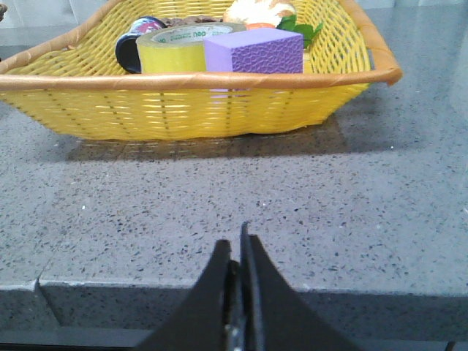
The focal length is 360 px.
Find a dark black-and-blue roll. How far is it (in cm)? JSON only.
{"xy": [127, 54], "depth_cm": 40.5}
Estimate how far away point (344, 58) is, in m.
0.311
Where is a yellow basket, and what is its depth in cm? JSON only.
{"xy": [183, 110], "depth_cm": 26.2}
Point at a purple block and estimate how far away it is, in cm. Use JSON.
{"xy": [255, 50], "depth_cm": 26.0}
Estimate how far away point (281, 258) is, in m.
0.188
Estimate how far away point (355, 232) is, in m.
0.199
